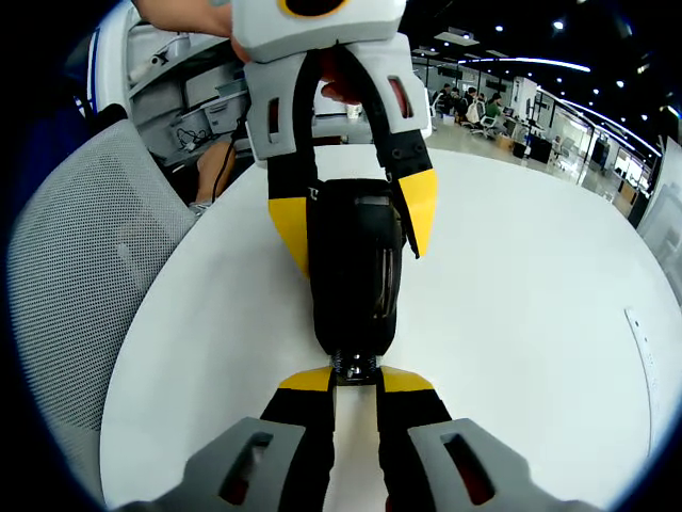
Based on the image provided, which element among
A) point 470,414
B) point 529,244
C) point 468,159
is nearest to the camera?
point 470,414

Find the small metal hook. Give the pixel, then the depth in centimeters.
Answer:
(354, 369), 10.8 centimeters

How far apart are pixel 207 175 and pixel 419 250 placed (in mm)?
879

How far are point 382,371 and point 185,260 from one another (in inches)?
8.93

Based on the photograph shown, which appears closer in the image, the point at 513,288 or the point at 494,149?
the point at 513,288

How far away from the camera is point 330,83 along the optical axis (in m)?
0.104

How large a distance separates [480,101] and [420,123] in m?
5.834

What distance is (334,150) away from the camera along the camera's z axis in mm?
416

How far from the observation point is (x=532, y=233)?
22.2 cm

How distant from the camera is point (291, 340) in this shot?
142 millimetres

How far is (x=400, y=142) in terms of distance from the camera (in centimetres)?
10.3

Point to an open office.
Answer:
(512,96)

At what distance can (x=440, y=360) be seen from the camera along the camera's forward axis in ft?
0.421

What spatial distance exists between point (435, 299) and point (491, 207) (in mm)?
193

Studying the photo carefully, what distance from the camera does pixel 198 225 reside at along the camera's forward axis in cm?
24.9

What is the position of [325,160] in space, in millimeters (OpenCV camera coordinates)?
(-44, -182, 377)

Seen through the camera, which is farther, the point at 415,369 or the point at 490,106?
the point at 490,106

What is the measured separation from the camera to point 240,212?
262mm

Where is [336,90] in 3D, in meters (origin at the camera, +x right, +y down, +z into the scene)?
(-0.008, -0.101, 0.105)
